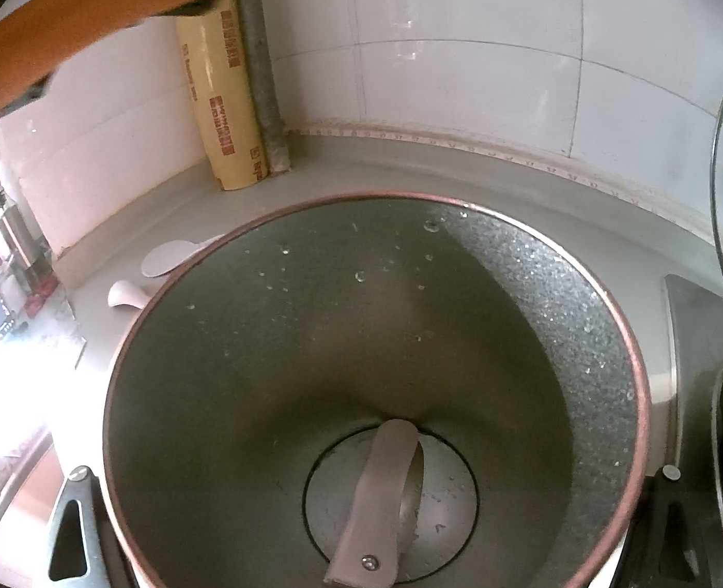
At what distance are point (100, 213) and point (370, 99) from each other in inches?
16.87

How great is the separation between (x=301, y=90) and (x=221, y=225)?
0.285 meters

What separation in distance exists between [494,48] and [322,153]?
31.9cm

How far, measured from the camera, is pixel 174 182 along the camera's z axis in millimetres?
424

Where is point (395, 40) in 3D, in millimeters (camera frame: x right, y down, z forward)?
(42, -332, 319)

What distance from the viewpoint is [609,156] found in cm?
25.2

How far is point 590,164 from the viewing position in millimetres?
273

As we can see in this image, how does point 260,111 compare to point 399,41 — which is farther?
point 260,111

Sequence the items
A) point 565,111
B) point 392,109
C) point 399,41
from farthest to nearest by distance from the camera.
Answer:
point 392,109 → point 399,41 → point 565,111

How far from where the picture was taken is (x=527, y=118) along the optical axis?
292 millimetres

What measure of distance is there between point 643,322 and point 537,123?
243 millimetres

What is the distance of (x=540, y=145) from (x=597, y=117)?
0.083 meters

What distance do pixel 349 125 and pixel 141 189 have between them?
1.105 ft

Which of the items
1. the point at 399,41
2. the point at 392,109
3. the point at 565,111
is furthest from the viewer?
the point at 392,109

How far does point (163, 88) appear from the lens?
0.336m

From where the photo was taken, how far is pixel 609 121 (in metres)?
0.228

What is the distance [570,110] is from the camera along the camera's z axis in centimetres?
25.2

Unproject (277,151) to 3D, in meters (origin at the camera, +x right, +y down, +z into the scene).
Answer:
(-0.129, -0.219, 0.445)

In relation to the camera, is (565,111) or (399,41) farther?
(399,41)

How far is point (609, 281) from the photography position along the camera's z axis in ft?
0.748

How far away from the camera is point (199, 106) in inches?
13.87

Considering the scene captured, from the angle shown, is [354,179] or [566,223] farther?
[354,179]

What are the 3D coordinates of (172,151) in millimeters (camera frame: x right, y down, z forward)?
(-298, -225, 404)
